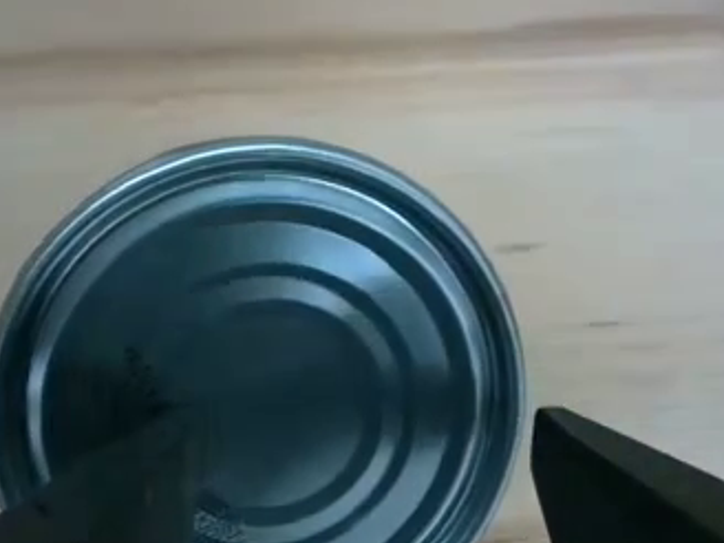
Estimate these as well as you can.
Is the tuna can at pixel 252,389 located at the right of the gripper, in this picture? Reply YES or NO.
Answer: NO
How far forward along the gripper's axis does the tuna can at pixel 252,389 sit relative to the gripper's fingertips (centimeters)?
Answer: The tuna can at pixel 252,389 is 1.3 centimeters ahead.
